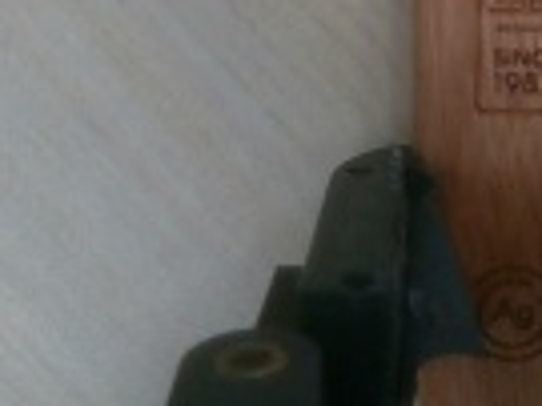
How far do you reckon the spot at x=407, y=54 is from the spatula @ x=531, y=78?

Around 2.6 cm

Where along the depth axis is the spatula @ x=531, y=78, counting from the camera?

Around 8.0 cm

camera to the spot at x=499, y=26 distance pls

Around 8.0 cm

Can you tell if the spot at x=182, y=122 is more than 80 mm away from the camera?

Yep

